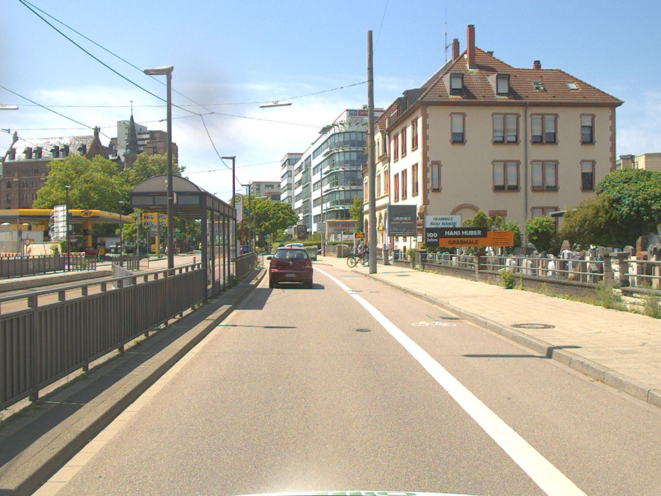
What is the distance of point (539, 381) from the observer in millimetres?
7811

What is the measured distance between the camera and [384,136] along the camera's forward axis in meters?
63.3

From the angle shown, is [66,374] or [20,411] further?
[66,374]

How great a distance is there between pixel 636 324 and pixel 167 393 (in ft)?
28.2

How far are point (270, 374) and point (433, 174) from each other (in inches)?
1669

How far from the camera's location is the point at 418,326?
13332mm

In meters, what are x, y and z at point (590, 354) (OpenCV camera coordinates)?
(3.63, 1.43, 9.35)

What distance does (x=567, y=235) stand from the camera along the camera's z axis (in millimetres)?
37354

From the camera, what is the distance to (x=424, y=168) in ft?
160

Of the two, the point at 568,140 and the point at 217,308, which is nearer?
the point at 217,308

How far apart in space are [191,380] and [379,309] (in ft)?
30.4

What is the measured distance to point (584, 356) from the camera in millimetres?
8927

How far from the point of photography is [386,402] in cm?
673

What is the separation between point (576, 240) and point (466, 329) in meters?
27.8

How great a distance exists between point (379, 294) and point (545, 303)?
6.96 metres

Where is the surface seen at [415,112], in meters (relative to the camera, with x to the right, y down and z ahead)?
(6.48, -9.82, 50.78)

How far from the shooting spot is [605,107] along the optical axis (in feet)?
165

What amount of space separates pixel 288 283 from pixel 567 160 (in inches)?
1319

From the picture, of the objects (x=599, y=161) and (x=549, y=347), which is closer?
(x=549, y=347)

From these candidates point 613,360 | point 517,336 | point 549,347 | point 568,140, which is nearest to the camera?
point 613,360

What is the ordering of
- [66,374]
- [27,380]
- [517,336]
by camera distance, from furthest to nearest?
[517,336], [66,374], [27,380]

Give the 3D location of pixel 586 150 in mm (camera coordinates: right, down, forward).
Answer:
(19223, -6979, 50204)

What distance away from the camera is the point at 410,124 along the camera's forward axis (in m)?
52.2
